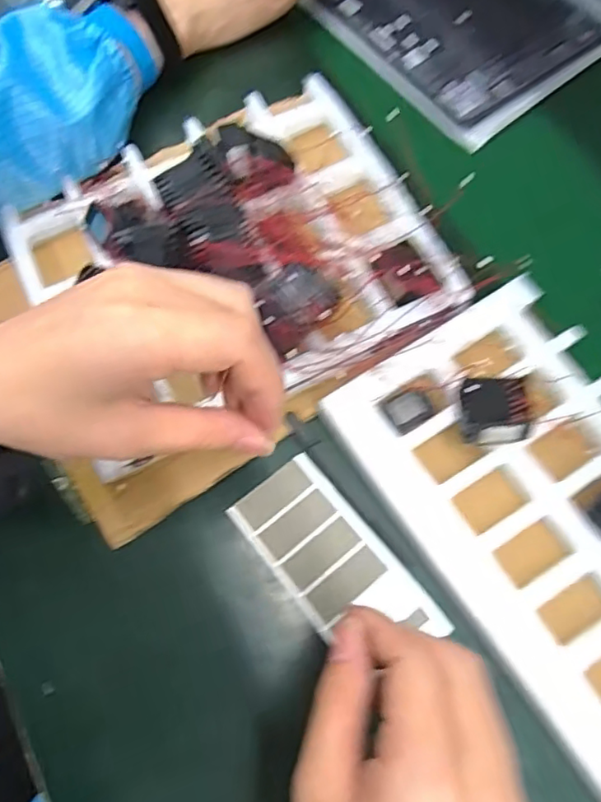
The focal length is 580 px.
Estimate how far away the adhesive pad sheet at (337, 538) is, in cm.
33.8
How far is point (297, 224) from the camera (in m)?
0.35
